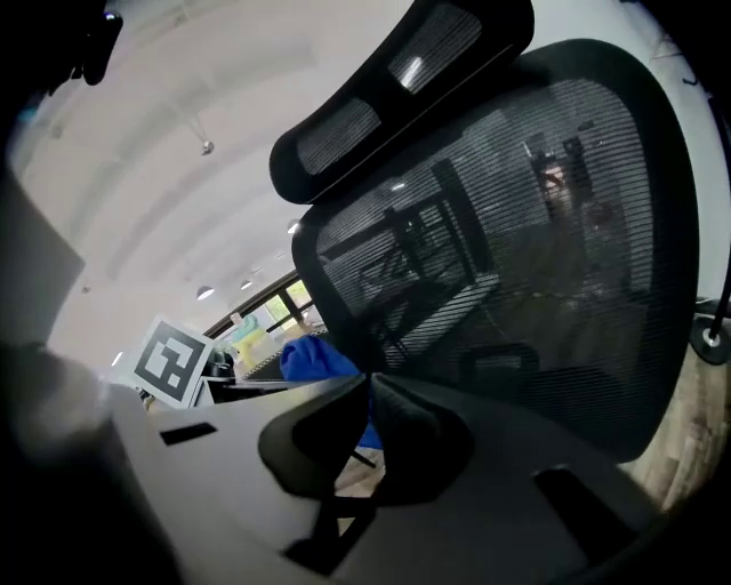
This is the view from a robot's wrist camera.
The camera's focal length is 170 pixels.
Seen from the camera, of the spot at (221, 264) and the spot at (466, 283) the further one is the spot at (221, 264).
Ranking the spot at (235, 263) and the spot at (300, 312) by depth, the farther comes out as the spot at (235, 263).
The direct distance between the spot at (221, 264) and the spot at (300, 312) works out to 560.9 centimetres.
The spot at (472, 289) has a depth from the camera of 16.0 centimetres.
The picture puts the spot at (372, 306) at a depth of 23.6 centimetres.
